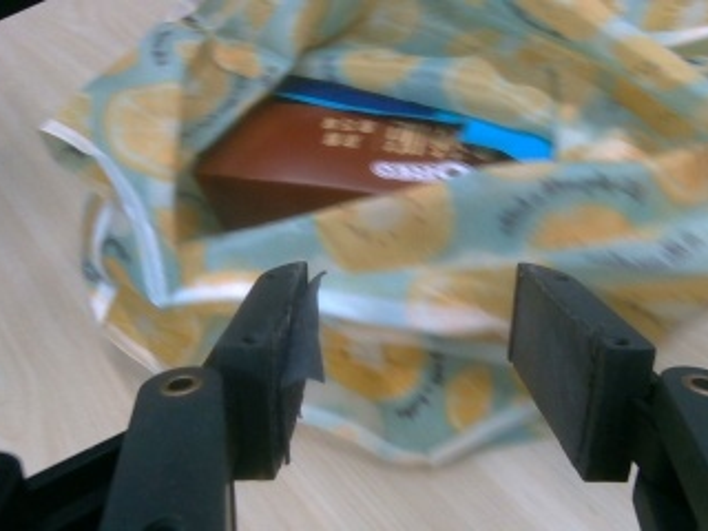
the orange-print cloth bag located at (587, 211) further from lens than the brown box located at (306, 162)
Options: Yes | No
No
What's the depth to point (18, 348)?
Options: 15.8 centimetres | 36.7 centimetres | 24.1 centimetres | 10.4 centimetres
24.1 centimetres
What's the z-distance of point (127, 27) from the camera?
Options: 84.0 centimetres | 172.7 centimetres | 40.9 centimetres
40.9 centimetres
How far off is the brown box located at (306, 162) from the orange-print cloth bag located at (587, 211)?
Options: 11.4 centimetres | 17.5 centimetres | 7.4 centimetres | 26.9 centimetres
11.4 centimetres
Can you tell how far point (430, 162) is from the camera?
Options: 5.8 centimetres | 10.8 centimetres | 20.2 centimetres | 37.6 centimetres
20.2 centimetres
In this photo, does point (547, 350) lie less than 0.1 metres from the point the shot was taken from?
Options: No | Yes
Yes
